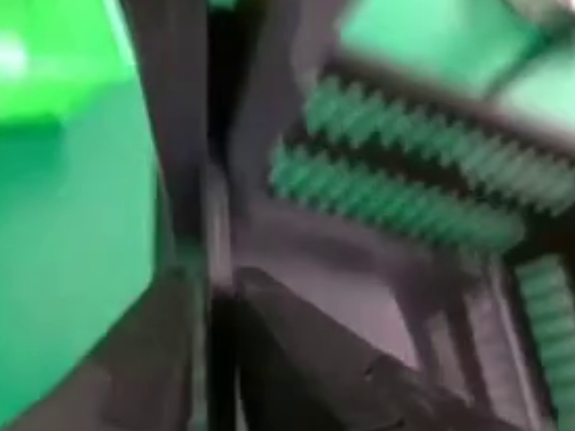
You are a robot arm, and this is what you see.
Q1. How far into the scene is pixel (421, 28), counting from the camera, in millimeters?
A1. 507 mm

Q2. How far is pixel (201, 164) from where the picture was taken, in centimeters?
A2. 11.9 cm

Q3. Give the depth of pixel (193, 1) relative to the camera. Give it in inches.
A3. 4.2 in

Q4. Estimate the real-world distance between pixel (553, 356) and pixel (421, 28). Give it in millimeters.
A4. 292 mm

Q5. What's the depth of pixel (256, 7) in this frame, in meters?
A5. 0.115 m

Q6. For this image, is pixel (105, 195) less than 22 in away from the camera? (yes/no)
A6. yes

